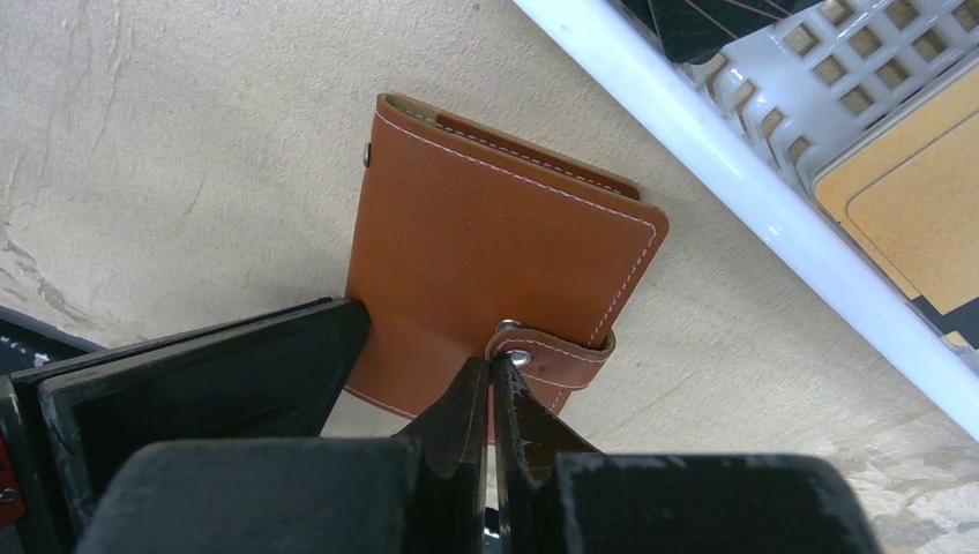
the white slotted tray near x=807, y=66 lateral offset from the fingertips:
6.9 cm right.
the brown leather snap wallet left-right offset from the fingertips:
0.4 cm right.
